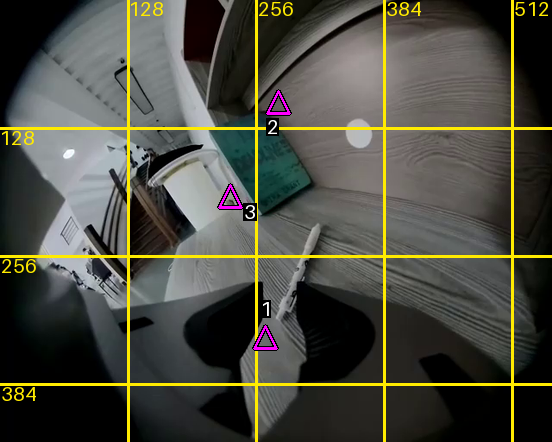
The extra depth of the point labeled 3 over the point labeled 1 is 1.06 m.
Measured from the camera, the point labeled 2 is 0.25 m away.
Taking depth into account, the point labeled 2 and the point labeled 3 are 1.02 m apart.
